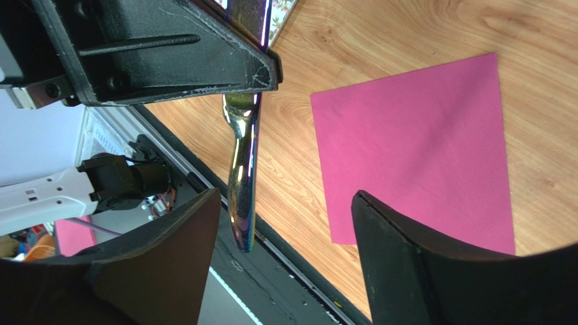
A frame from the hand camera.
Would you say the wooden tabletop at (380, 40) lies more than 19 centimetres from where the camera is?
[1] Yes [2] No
[1] Yes
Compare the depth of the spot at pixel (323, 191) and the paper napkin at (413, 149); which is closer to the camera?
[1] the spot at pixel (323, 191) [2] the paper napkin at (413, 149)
[2] the paper napkin at (413, 149)
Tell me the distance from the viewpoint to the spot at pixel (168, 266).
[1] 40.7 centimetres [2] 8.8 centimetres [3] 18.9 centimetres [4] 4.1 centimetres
[2] 8.8 centimetres
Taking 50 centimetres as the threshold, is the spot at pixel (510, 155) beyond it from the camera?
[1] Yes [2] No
[2] No
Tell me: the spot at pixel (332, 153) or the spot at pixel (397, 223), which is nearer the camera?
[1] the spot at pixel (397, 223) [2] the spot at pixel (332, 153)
[1] the spot at pixel (397, 223)
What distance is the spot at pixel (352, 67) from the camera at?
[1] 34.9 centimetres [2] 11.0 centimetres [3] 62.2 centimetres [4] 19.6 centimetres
[1] 34.9 centimetres
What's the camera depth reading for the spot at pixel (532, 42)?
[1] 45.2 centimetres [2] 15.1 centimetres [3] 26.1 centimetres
[3] 26.1 centimetres
